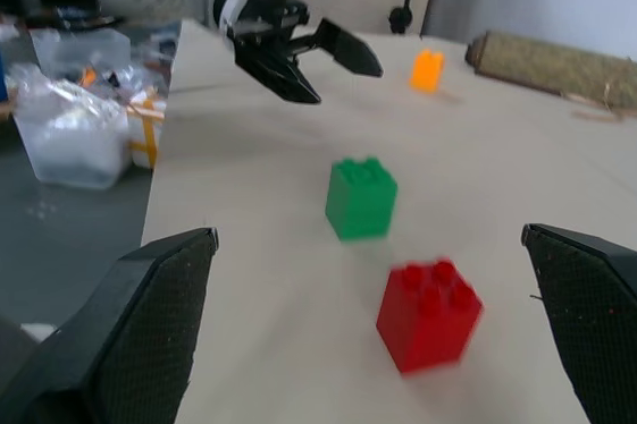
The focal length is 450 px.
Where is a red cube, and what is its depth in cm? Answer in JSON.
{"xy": [430, 312], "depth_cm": 18.7}
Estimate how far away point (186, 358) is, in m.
0.084
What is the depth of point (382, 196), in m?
0.271
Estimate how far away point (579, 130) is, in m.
0.530
